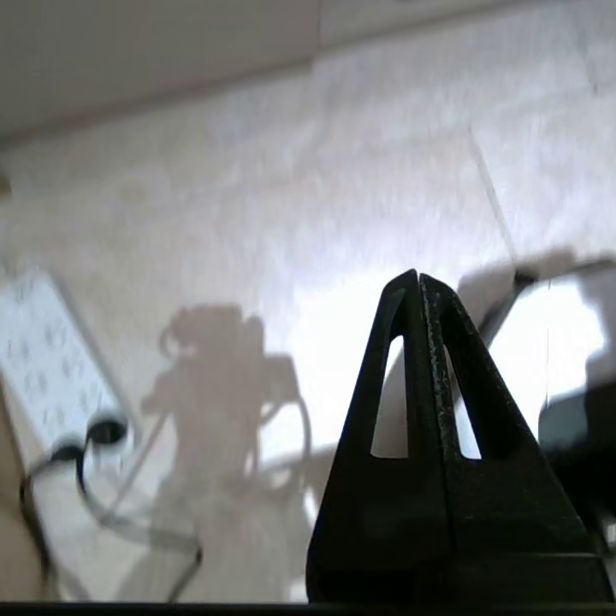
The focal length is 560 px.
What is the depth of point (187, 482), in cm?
66.4
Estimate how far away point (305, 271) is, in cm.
69.4
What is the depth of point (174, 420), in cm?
66.5
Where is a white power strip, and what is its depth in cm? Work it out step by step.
Pixel: (40, 349)
Opposite edges: (4, 287), (103, 463)
Size in pixels = √((103 − 4)² + (463 − 287)²) = 202 px
True size ≈ 22.7 cm
Depth = focal length × true size / size in pixels = 560 × 22.7 / 202 = 62.9 cm
